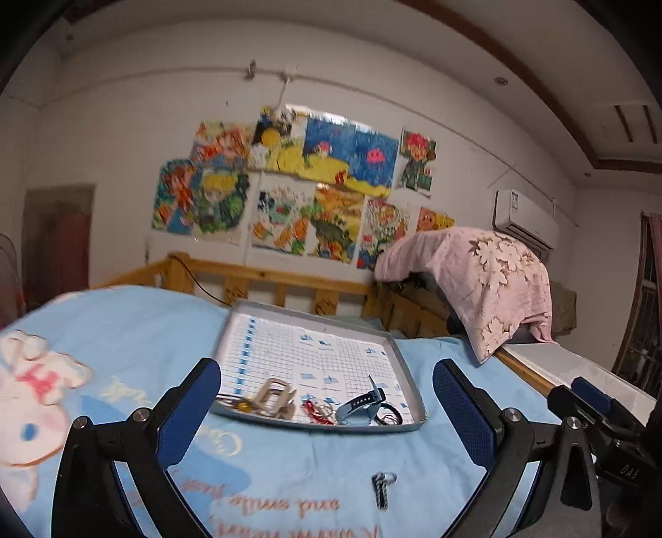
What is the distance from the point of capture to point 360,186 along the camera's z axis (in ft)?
4.049

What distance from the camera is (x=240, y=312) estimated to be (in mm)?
500

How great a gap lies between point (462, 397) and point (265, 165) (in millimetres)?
1269

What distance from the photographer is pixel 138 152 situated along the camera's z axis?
93.8 centimetres

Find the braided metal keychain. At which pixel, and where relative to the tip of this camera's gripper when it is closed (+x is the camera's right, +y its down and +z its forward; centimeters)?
(383, 491), offset (6.9, 21.1, 10.2)

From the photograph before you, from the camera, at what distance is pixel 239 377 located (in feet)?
1.210

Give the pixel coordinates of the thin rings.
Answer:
[323,408]

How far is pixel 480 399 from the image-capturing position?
0.071 meters

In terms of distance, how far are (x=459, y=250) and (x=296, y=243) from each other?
77.9 cm

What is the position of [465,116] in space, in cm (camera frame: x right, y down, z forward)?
(92.9, -115.4, 123.6)

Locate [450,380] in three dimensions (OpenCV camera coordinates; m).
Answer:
(0.050, 0.037, 0.090)

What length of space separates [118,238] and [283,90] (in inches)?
46.77

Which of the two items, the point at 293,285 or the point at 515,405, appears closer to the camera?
the point at 515,405

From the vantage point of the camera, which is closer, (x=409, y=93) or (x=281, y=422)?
(x=281, y=422)

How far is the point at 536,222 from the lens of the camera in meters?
1.335

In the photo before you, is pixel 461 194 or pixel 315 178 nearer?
pixel 315 178

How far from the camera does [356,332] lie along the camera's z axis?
564mm

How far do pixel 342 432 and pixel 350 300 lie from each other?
3.362 feet

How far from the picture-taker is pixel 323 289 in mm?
1280
